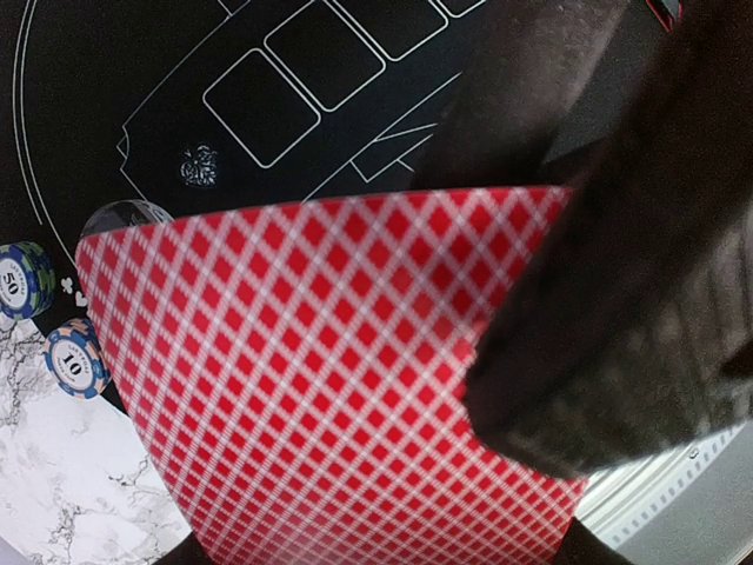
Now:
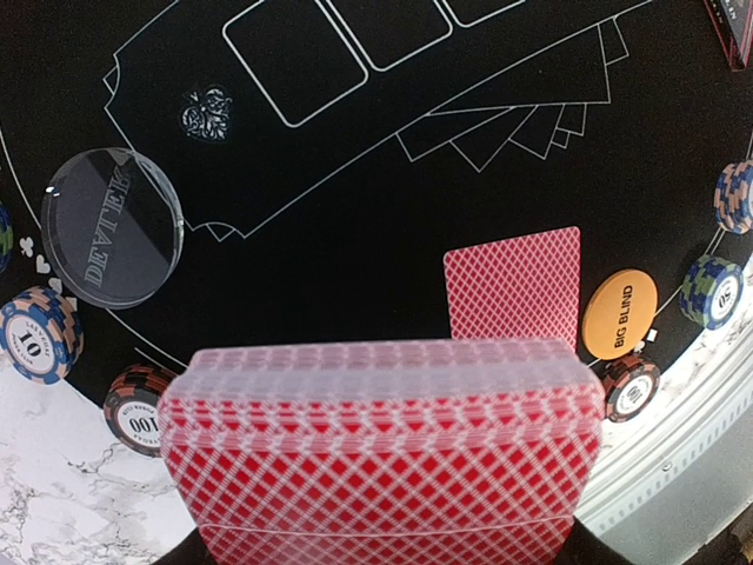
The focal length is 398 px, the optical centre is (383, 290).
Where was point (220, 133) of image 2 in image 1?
[211, 180]
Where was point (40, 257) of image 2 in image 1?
[78, 293]
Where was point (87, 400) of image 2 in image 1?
[123, 415]
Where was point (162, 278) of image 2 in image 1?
hidden
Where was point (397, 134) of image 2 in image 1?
[351, 161]
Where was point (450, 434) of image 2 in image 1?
moved
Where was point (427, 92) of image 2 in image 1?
[372, 122]
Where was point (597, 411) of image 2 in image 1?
moved
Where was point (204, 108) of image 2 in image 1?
[196, 162]
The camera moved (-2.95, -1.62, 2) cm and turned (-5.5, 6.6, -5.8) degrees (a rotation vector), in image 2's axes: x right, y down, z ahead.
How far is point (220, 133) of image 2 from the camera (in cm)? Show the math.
In image 1: (211, 180)
Lens distortion: too large to triangulate
Depth ≈ 12.1 cm
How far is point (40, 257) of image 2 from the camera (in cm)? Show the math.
In image 1: (78, 293)
Lens distortion: too large to triangulate
Depth ≈ 12.3 cm
